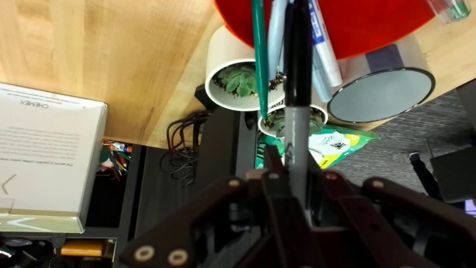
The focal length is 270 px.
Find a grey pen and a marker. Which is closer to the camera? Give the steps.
Grey pen: pixel (298, 38), depth: about 13.2 cm
Marker: pixel (321, 41), depth: about 17.4 cm
Compare the depths: 13.2 < 17.4
Answer: grey pen
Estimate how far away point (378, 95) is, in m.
0.205
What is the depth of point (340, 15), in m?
0.196
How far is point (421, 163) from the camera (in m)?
3.378
